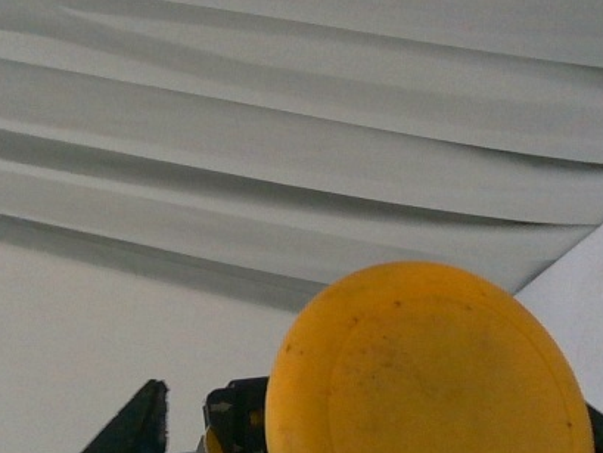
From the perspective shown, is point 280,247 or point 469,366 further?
point 280,247

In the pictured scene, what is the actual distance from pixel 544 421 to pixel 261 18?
1.269 ft

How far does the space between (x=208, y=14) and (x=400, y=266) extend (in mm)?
382

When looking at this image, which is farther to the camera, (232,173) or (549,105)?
(232,173)

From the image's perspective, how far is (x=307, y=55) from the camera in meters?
0.442

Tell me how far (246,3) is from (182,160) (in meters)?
0.246

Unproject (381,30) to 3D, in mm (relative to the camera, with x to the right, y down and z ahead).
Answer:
(52, -129, 397)

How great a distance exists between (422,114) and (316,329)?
441 mm

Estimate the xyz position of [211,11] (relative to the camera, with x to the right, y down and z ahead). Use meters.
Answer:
(-0.063, -0.150, 0.413)

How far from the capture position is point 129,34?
44.5 cm

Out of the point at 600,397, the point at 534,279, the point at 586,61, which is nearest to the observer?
the point at 586,61

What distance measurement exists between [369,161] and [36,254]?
1.878 ft

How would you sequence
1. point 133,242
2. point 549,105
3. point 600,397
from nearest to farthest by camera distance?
point 549,105, point 600,397, point 133,242

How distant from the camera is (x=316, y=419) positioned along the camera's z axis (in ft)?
0.213

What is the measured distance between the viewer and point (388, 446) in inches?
2.57

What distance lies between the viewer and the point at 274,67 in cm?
45.9

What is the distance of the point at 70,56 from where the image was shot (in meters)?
0.477

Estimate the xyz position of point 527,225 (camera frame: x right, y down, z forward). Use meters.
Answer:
(0.240, -0.001, 0.642)

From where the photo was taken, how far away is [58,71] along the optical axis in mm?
500

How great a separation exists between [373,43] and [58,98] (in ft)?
0.979

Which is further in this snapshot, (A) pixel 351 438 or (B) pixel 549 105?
(B) pixel 549 105

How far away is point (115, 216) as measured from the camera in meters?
0.768

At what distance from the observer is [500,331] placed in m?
0.072
